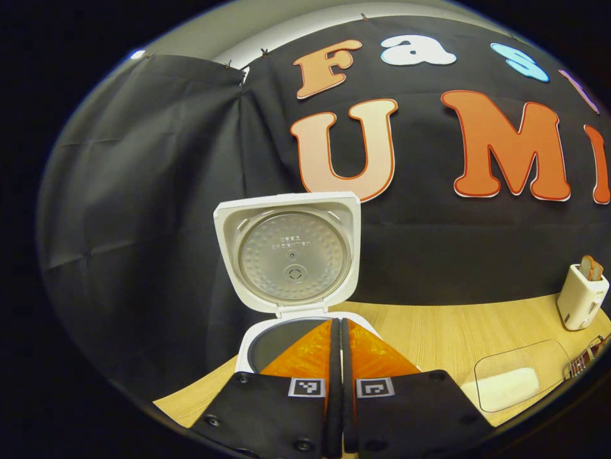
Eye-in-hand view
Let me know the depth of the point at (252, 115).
About 76.5 centimetres.
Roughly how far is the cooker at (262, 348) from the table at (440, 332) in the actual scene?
About 47.8 centimetres.
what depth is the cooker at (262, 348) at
About 28.9 centimetres.
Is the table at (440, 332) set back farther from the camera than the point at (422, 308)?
No.
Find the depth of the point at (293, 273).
About 37.3 centimetres.
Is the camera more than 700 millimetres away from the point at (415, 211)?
No.
